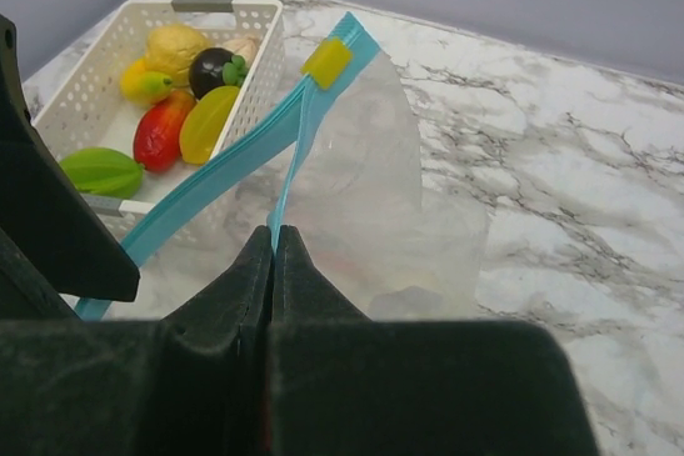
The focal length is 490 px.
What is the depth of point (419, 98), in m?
0.54
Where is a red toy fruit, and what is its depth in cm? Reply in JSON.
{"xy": [158, 149], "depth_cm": 49.7}
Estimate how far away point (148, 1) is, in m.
0.59
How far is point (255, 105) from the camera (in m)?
0.51
